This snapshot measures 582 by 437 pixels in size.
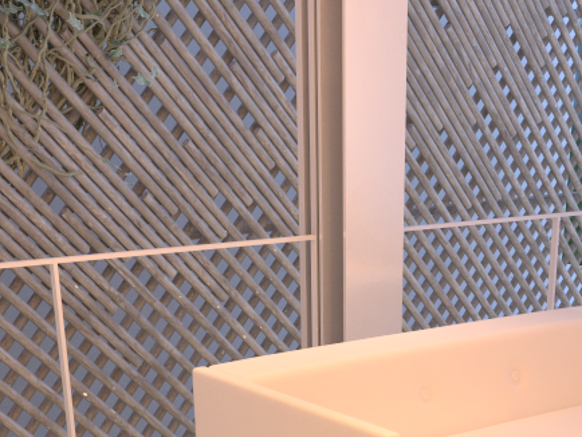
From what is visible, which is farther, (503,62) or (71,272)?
(503,62)

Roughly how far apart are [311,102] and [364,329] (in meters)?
0.44

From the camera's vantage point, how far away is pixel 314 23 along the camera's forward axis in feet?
7.61

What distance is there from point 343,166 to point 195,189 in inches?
69.5

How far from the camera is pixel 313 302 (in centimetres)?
238

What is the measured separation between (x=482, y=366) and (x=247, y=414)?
0.52m

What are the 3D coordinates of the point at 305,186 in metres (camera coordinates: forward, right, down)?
(2.38, 0.03, -0.05)

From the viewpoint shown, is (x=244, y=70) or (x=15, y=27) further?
(x=244, y=70)

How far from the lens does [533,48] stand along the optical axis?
5.13 m

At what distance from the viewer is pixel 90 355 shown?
5.26 m

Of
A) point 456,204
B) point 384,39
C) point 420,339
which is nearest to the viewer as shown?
point 420,339

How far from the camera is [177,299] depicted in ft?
13.0

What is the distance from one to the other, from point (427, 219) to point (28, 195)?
5.92 feet

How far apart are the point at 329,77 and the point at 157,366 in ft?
5.99

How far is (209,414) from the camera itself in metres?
1.76

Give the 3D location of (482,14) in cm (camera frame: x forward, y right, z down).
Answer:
(490, 77, -77)

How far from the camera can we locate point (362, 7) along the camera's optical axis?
2.26 m

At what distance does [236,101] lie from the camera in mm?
5644

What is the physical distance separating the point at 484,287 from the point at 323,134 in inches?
117

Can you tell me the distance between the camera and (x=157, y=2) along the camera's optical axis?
12.9 feet

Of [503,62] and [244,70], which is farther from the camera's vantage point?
[503,62]

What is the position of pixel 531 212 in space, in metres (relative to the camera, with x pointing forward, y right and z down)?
(5.22, 1.09, -0.02)

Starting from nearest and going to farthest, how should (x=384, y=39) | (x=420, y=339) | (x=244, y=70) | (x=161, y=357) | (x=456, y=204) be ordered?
(x=420, y=339) → (x=384, y=39) → (x=244, y=70) → (x=456, y=204) → (x=161, y=357)
